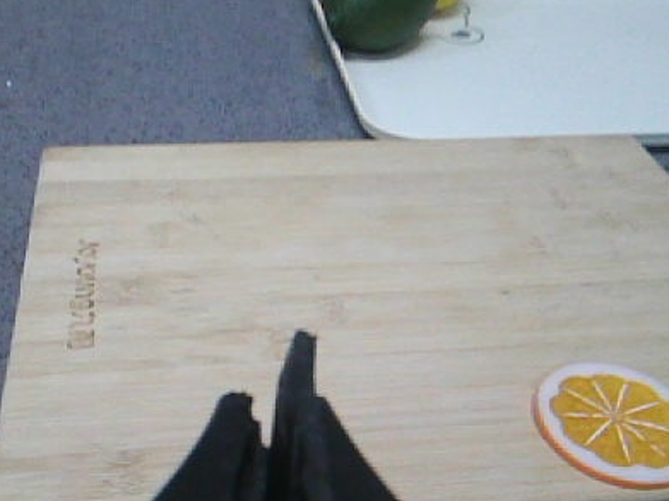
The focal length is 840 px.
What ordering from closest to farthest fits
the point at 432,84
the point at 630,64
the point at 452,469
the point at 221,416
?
the point at 221,416 → the point at 452,469 → the point at 432,84 → the point at 630,64

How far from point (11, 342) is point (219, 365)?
9.2 cm

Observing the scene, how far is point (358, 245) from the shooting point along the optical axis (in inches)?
15.26

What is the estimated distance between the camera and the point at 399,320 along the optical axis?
34.9 centimetres

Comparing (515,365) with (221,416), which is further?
(515,365)

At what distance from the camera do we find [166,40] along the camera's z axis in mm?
596

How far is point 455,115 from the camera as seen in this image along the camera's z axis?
1.755 feet

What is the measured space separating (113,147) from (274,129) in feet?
0.345

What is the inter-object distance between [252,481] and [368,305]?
9.80 inches

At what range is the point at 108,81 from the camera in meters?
0.538

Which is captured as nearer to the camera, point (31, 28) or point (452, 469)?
point (452, 469)

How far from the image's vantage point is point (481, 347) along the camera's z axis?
0.340 meters

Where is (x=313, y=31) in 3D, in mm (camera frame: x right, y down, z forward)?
(-16, -162, 626)

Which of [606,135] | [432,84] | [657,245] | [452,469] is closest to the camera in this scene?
[452,469]

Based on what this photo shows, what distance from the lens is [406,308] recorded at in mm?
355

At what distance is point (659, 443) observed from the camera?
30.4 cm

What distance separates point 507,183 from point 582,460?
0.606 feet

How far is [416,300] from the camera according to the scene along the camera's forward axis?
1.181 feet

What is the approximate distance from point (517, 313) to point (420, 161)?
0.126 m

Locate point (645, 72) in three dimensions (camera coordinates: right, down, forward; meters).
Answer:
(0.217, -0.124, 0.608)

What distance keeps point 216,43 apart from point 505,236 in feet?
0.950

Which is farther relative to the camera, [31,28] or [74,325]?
[31,28]

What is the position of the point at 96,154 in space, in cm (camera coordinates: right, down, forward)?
(-12.4, -5.0, 43.1)
